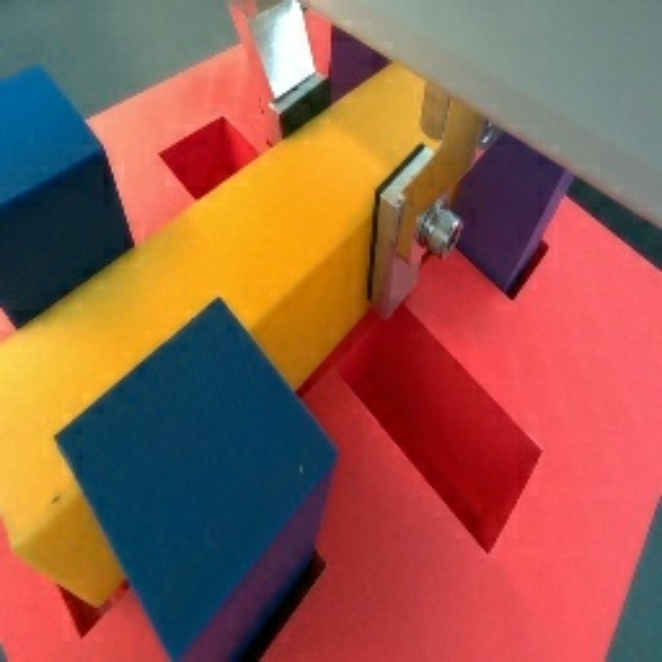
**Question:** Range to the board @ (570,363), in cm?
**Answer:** 14.4 cm or so.

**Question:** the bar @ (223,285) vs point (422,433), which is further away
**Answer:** Point (422,433), it's more distant.

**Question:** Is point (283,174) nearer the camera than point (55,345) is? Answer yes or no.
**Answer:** no

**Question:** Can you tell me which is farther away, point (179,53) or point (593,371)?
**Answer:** point (179,53)

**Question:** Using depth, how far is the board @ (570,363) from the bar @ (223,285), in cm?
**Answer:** 12.4 cm or so.

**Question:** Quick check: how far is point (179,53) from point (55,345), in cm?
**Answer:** Somewhere around 26.7 cm.

